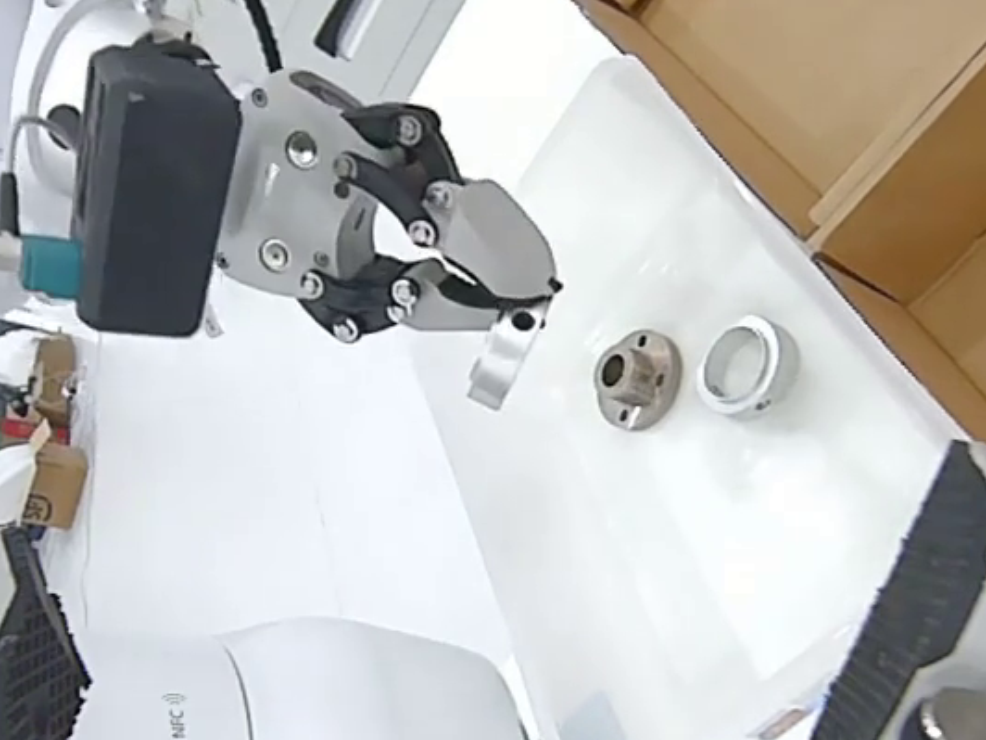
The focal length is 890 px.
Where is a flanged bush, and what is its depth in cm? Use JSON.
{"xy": [638, 381], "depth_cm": 46.9}
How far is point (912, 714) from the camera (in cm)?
7.7
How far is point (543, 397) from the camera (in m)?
0.56
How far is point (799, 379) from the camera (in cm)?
41.0
